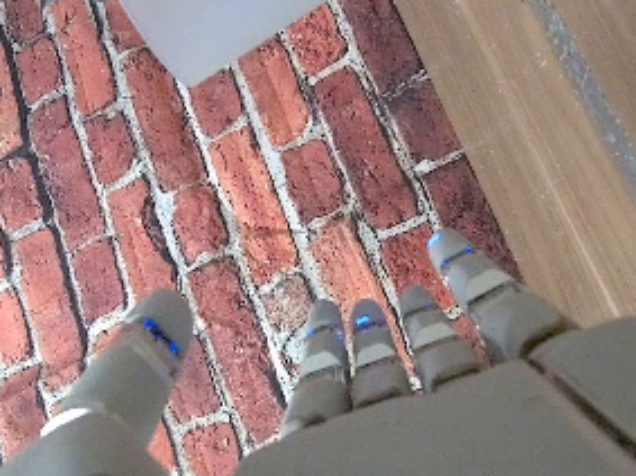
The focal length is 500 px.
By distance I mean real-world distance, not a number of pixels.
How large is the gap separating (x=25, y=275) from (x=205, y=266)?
0.775 ft

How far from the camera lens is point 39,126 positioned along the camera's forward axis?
0.642m

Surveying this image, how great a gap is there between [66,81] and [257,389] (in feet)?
1.455

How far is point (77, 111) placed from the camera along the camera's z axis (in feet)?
2.092

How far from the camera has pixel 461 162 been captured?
1.749 ft

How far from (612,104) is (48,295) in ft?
1.944

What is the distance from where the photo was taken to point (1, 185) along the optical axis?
636 mm

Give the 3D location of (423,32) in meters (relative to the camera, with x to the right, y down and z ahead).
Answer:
(0.102, -0.182, 0.506)

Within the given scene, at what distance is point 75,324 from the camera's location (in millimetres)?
575

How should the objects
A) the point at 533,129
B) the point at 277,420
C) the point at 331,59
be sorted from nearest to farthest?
the point at 533,129, the point at 277,420, the point at 331,59

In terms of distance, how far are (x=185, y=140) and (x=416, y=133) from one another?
27.1 cm

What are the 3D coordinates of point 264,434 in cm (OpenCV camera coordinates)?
(-5.7, 19.0, 50.8)

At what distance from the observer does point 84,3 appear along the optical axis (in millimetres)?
682

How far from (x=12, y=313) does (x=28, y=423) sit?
4.95 inches

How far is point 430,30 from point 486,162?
125mm

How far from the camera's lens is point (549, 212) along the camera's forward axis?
366mm

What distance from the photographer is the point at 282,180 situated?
1.867 feet

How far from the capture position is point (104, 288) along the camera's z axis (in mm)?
578

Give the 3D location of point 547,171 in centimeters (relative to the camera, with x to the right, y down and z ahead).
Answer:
(15.2, -3.9, 34.2)

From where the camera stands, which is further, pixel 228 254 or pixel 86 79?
pixel 86 79

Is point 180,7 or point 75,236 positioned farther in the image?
point 75,236

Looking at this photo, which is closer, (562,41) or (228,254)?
(562,41)

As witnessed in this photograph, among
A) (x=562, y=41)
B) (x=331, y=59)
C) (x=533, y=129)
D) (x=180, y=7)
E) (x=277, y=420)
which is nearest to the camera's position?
(x=180, y=7)
